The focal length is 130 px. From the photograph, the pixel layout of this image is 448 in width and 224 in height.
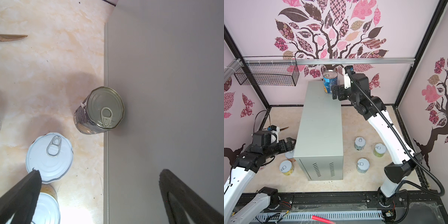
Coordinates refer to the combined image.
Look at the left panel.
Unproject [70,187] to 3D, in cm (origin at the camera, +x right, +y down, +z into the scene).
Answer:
(-8.8, 14.7, 26.1)

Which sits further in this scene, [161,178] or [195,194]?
[161,178]

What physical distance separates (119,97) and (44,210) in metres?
0.207

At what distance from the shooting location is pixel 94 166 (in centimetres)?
29.4

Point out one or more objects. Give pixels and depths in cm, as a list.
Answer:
- dark-labelled tall can (100, 110): 21.6 cm

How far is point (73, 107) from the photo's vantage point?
0.300 metres

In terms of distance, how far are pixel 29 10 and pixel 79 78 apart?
209 mm

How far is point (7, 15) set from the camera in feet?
0.873

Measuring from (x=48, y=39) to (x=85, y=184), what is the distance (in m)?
0.344

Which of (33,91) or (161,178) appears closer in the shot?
(161,178)

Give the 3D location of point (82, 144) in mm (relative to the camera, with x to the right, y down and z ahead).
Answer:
(-71, 71, 291)

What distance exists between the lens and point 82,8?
38.0 cm

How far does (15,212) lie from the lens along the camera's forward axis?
71 millimetres

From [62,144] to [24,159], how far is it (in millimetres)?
91

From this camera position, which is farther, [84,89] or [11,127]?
[84,89]

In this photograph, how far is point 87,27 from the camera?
0.372 m

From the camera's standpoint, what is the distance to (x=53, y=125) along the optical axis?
268 millimetres

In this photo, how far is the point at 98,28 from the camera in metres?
0.393
